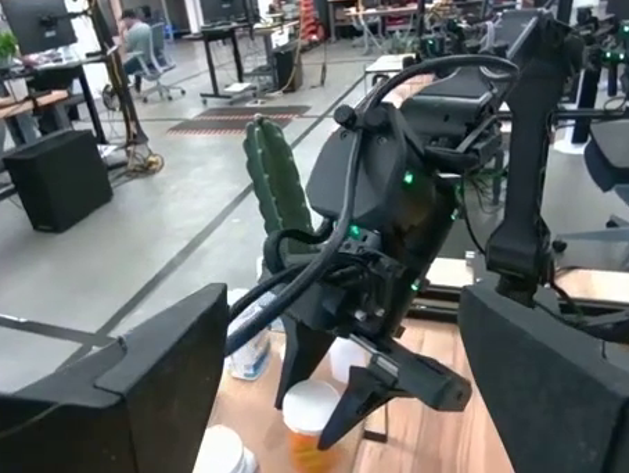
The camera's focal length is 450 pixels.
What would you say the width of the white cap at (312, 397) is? Just about 4.0 centimeters.
